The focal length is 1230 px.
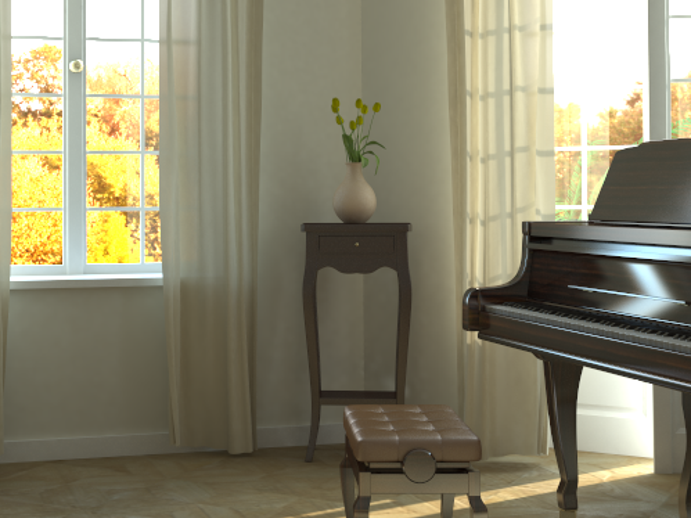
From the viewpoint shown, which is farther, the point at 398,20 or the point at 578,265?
the point at 398,20

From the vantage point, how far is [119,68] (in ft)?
20.3

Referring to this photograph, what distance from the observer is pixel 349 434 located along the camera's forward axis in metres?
3.85

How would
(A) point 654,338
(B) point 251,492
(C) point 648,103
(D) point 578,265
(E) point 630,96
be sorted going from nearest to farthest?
1. (A) point 654,338
2. (D) point 578,265
3. (B) point 251,492
4. (C) point 648,103
5. (E) point 630,96

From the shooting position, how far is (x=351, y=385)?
6351mm

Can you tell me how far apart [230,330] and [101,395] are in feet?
2.32

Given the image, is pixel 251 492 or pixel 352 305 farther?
pixel 352 305

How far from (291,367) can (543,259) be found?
199 cm

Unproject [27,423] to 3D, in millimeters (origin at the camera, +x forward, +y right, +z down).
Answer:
(5821, -1516, 782)

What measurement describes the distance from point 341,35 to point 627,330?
2.91m

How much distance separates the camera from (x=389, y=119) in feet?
20.4

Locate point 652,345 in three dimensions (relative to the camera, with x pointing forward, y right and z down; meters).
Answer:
(3.61, 0.87, 0.24)

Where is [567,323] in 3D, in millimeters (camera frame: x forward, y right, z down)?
(4066, 711, 204)

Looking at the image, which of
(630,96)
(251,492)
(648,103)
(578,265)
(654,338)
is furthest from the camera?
(630,96)

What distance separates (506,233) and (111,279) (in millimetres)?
1886

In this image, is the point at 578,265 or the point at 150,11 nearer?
the point at 578,265

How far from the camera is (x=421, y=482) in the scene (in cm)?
361

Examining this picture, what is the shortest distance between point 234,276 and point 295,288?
0.42m

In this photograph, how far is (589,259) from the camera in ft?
14.1

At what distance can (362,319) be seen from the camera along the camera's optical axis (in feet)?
20.8

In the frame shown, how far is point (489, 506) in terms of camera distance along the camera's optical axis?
5115mm

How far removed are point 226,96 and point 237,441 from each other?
1.65m

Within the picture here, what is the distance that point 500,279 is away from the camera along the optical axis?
5857mm
